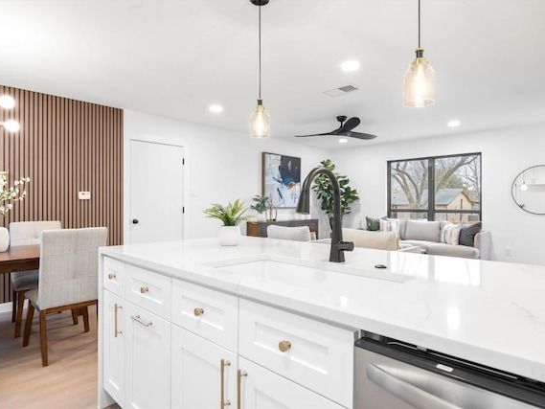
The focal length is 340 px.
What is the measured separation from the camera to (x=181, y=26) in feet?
7.97

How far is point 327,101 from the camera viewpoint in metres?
4.15

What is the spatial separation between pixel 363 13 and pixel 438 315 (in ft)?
6.96

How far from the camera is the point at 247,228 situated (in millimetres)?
5931

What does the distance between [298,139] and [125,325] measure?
5466mm

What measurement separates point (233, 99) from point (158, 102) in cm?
95

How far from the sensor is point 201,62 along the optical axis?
120 inches

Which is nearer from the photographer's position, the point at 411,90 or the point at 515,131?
the point at 411,90

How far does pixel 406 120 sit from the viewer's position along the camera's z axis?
506 centimetres

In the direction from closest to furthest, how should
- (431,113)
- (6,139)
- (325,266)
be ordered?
(325,266)
(6,139)
(431,113)

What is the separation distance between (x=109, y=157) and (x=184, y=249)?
3119 millimetres

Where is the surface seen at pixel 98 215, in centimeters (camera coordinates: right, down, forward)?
(-223, 14, 442)

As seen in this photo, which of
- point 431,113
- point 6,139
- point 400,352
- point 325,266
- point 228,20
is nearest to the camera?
point 400,352

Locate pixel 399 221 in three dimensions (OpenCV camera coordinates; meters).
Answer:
(2.39, 0.32, 6.36)

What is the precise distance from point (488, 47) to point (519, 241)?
3.96 metres

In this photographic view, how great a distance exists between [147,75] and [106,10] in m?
1.12

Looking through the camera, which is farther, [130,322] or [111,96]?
[111,96]

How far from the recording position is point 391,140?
6.68 meters

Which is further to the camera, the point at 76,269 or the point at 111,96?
the point at 111,96

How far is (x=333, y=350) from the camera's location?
0.84 m

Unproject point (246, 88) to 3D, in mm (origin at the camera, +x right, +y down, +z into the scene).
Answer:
(-281, -1266, 3746)

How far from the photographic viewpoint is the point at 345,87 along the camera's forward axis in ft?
12.0

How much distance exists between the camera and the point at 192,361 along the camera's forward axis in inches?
52.0
